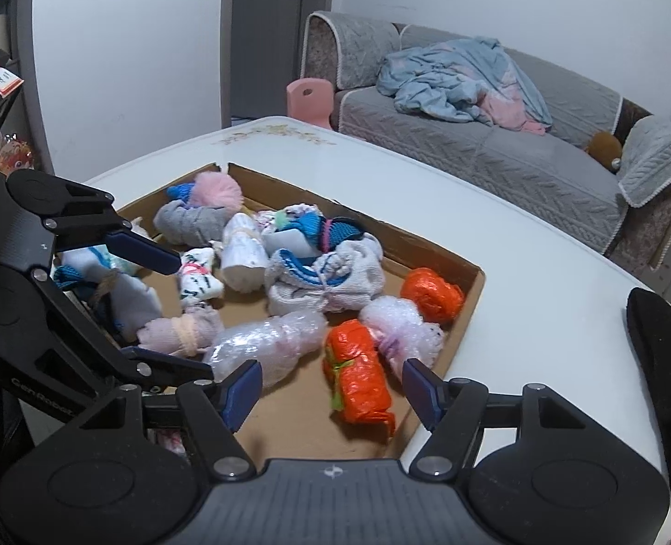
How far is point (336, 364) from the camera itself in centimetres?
21.7

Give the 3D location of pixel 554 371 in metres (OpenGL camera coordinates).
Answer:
(0.198, -0.086, -0.253)

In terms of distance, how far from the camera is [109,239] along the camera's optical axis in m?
0.17

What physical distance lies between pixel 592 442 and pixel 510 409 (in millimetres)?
30

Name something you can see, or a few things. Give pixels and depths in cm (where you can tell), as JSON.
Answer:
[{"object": "grey sofa", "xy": [497, 148], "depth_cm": 103.9}, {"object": "bubble-wrap roll", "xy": [266, 342], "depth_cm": 21.0}, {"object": "lilac sock roll", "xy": [180, 330], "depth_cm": 21.9}, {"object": "pink stool", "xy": [310, 99], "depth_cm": 118.2}, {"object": "black cloth", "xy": [663, 355]}, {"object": "shallow cardboard tray", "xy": [462, 317], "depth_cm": 22.5}]

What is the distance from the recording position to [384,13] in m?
1.54

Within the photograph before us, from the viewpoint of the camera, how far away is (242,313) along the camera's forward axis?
0.27m

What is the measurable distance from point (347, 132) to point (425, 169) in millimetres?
893

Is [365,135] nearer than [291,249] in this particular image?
No

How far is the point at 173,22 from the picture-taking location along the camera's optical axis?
3.316ft

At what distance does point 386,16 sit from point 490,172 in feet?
4.11

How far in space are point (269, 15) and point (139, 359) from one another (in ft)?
7.67

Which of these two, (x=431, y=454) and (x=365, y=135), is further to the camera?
(x=365, y=135)

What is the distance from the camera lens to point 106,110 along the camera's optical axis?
3.269 feet

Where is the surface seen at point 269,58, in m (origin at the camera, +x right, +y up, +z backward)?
(-0.432, 1.424, -1.927)

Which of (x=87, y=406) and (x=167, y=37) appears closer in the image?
(x=87, y=406)

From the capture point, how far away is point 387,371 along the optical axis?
0.24m

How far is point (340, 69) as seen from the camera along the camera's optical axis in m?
1.24
